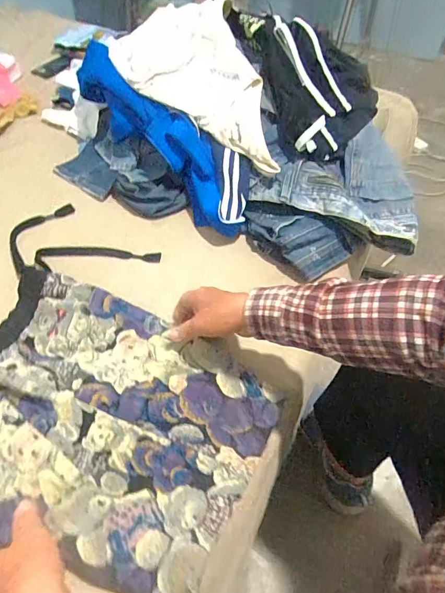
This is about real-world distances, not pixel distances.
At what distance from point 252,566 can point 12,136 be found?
1.036 m

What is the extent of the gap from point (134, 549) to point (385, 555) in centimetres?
53.1

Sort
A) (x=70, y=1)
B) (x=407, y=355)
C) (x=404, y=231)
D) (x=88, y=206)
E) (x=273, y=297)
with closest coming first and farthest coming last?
1. (x=407, y=355)
2. (x=273, y=297)
3. (x=404, y=231)
4. (x=88, y=206)
5. (x=70, y=1)

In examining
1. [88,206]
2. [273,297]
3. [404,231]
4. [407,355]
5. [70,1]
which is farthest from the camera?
[70,1]

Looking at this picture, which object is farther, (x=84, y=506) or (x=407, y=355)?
(x=84, y=506)

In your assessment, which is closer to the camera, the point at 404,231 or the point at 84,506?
the point at 84,506

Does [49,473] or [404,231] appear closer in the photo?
[49,473]

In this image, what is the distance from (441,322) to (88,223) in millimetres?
644

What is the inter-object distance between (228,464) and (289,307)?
0.702 ft

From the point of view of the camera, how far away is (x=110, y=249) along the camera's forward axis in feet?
2.424

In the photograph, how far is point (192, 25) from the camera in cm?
71.4

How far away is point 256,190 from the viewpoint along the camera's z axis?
28.61 inches

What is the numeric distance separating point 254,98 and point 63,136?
0.477m

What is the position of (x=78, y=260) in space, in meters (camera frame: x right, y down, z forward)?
(-0.259, -0.065, 0.714)

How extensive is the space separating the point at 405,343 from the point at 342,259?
1.223ft

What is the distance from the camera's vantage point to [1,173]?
2.836 ft

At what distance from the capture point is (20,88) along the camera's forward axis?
1019 mm

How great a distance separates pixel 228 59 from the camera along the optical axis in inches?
27.16

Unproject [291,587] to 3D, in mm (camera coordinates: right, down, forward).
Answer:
(128, 534, 724)

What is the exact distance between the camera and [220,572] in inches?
28.60

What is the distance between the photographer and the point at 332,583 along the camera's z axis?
724 mm

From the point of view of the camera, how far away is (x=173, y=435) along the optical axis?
50.9 cm

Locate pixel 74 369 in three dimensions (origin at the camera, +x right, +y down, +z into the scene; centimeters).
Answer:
(-19.8, 9.8, 53.3)
